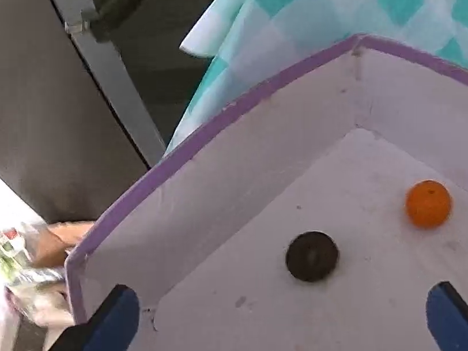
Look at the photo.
The dark round fruit at 312,257 measures 0.041 m across.
As for the grey fridge at 15,29 and the dark round fruit at 312,257, the farther away is the grey fridge.
